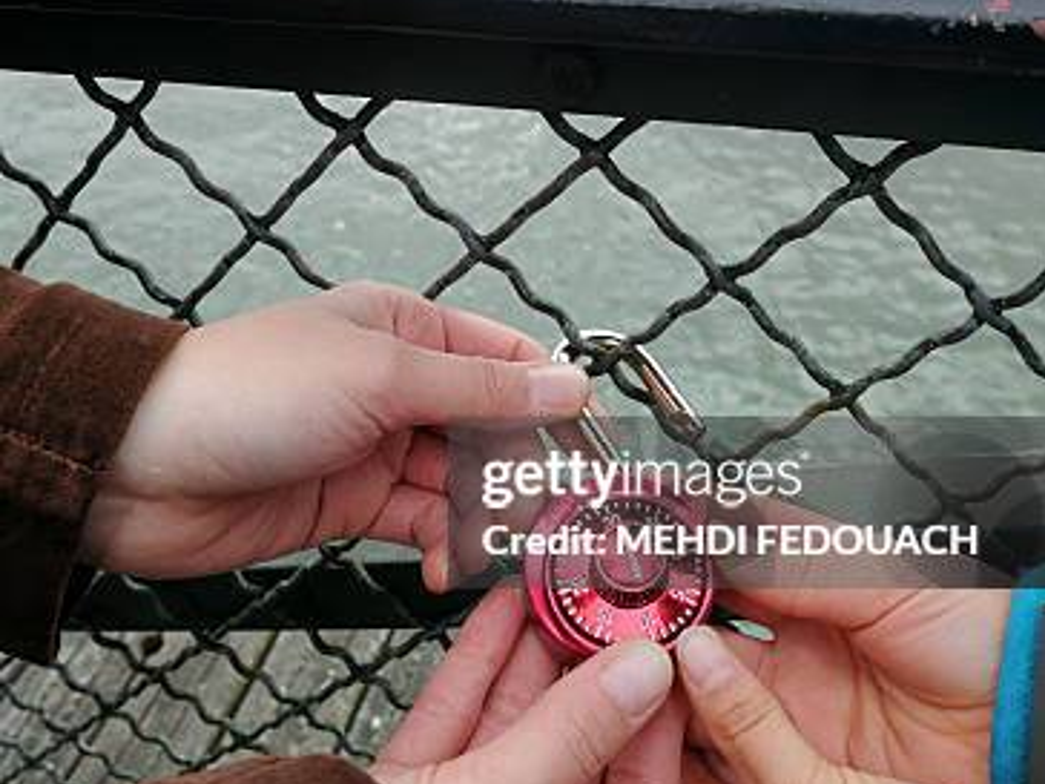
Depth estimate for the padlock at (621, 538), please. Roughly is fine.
0.62m
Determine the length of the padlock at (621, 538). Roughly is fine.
0.08m
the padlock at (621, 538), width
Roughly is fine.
0.04m
